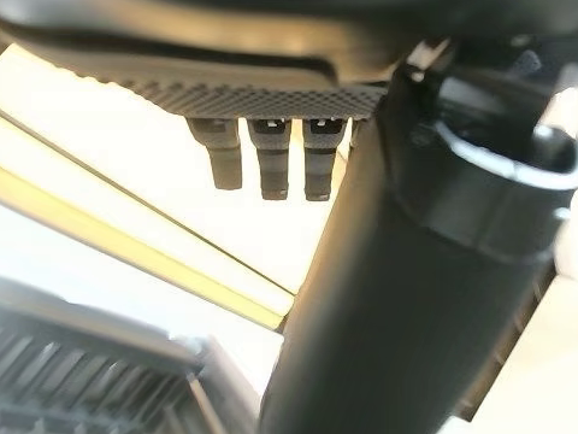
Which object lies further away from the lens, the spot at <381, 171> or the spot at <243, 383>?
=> The spot at <243, 383>.
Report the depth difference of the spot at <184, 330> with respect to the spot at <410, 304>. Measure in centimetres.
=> Roughly 35.8 cm.
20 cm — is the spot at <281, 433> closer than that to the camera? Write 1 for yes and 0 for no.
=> 1
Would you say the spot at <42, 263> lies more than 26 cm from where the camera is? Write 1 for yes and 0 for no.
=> 1
